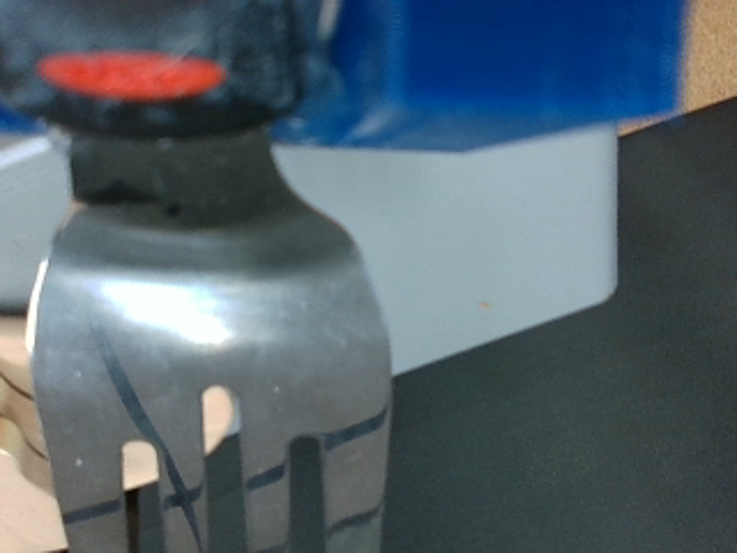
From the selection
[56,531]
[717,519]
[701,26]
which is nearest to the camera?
[56,531]

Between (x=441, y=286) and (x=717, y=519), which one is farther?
(x=717, y=519)

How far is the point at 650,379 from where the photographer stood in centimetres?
46.7

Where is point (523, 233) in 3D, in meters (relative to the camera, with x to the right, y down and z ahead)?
(0.058, -0.016, 0.281)

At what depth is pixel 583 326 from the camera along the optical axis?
50.2 centimetres

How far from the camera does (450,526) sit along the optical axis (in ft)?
1.444

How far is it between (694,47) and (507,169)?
0.386 metres

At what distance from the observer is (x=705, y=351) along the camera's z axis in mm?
471

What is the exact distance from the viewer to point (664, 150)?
58.7cm

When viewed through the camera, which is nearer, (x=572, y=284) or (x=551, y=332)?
(x=572, y=284)

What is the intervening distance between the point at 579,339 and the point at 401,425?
0.138m

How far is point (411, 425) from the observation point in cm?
49.2

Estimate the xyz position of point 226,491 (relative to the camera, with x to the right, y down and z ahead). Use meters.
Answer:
(-0.107, 0.153, 0.496)

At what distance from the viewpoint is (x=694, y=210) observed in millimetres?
545

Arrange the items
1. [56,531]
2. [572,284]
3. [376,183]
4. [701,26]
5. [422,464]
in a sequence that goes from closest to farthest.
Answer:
[376,183] < [56,531] < [572,284] < [422,464] < [701,26]

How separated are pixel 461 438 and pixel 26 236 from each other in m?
0.327

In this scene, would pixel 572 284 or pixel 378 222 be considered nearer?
pixel 378 222

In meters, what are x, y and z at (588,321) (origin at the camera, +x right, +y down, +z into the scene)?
(0.149, 0.034, 0.504)

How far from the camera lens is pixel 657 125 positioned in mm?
607

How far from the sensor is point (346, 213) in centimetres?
24.9

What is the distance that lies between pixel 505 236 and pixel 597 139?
0.051 meters

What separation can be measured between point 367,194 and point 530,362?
11.38 inches

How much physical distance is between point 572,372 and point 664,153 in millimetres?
222
